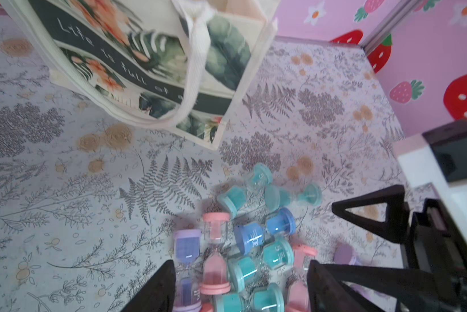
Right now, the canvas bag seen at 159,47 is 18.7 centimeters from the gripper tips.
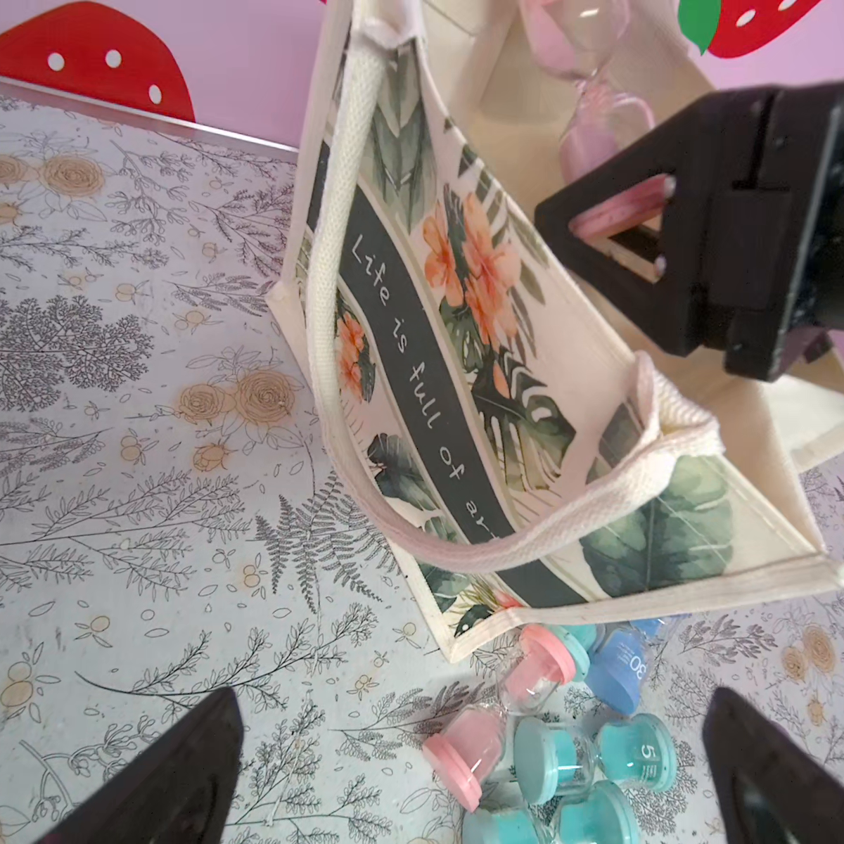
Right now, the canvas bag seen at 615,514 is 6.0 centimeters from the gripper tips.
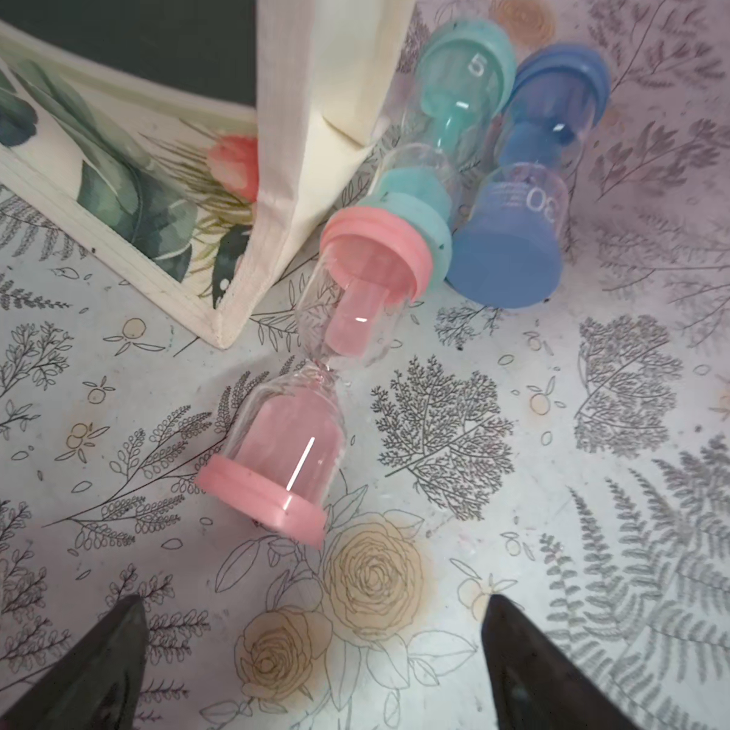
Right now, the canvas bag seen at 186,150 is 12.2 centimeters from the gripper tips.
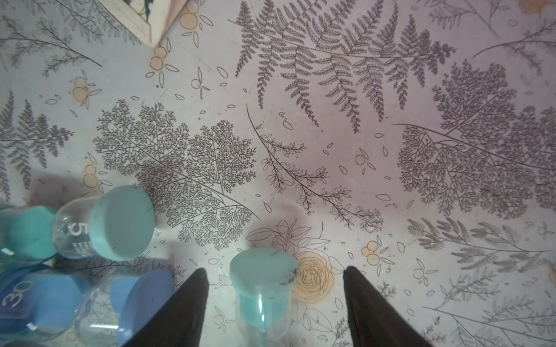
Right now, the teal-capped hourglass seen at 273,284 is 2.0 centimeters from the gripper tips.
